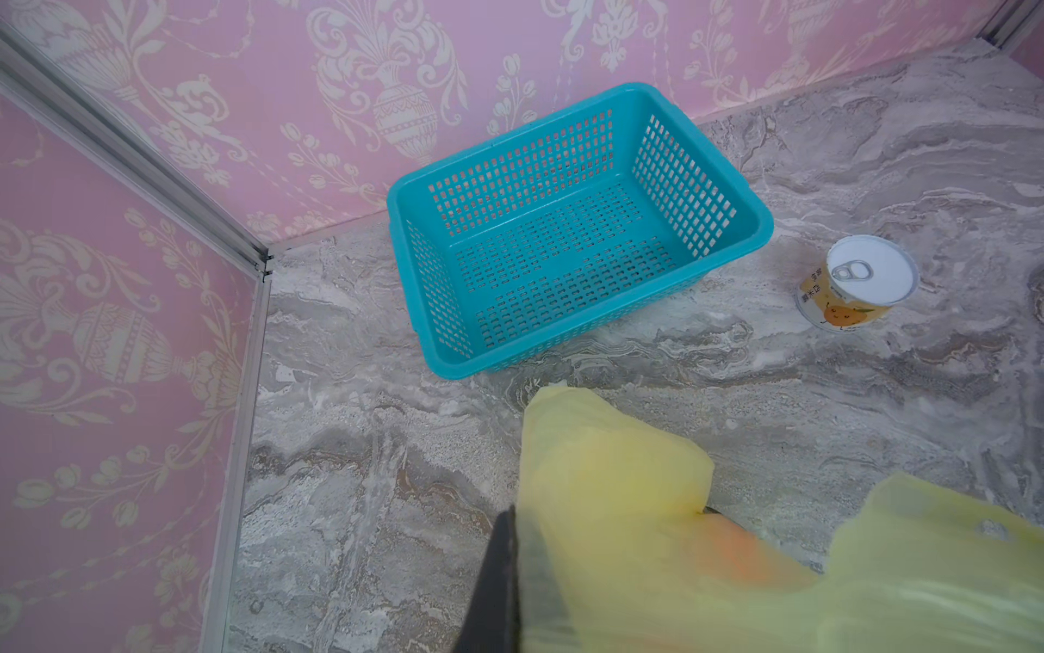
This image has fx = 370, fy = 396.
> Please work out how wide the basket at column 582, row 216 is. Give it in m. No need to be exact. Tell me briefly.
0.36 metres or so.
> Please compare the small pull-tab can at column 864, row 277 and the basket at column 582, row 216 and say which is nearer to the camera. Tell me briefly.
It looks like the small pull-tab can is nearer.
